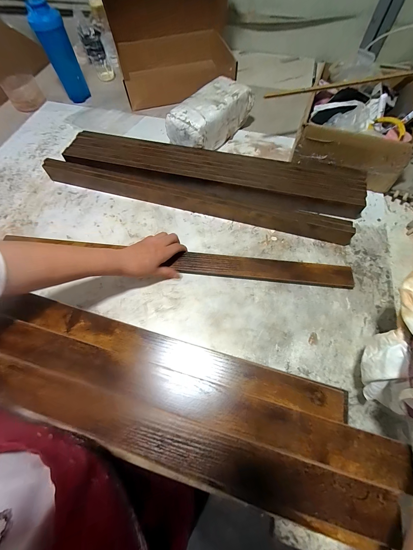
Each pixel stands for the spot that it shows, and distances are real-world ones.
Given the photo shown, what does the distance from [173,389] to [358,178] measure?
0.596m

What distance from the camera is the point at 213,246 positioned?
20.04 inches

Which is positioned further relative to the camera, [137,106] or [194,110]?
[137,106]

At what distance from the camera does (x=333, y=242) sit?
505 millimetres

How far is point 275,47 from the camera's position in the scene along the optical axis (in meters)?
0.923

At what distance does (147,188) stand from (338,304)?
1.582 feet

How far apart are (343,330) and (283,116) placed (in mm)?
672

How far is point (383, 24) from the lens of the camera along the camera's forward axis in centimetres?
75.7

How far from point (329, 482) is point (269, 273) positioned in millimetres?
311

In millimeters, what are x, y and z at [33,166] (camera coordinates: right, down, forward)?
(-488, -305, 645)

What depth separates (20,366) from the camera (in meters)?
0.295

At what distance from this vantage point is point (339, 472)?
0.799 ft

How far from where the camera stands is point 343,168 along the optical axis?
1.809 feet

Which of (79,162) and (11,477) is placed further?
(79,162)

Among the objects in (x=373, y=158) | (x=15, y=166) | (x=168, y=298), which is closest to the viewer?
(x=168, y=298)

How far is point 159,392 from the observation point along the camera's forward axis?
28.1cm

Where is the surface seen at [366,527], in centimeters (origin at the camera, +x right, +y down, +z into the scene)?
(15.6, 24.6, 22.3)

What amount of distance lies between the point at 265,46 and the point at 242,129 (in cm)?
53.8

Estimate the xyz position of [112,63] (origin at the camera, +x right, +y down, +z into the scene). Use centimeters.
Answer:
(-37.5, -84.8, 91.3)

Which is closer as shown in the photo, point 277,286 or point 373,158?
point 277,286

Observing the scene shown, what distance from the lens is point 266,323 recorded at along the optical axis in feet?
1.402

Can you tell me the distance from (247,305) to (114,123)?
71.2cm

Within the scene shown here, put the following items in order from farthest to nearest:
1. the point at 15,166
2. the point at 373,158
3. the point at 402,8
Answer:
the point at 402,8, the point at 15,166, the point at 373,158
